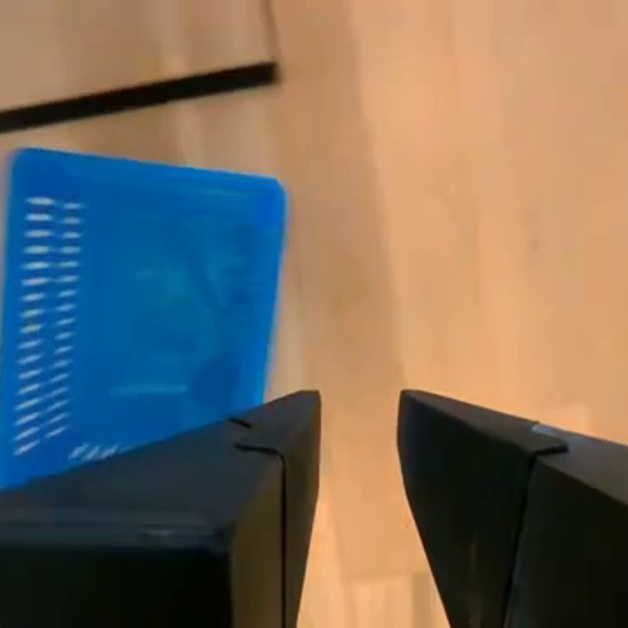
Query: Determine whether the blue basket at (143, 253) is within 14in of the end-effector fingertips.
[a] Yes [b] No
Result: a
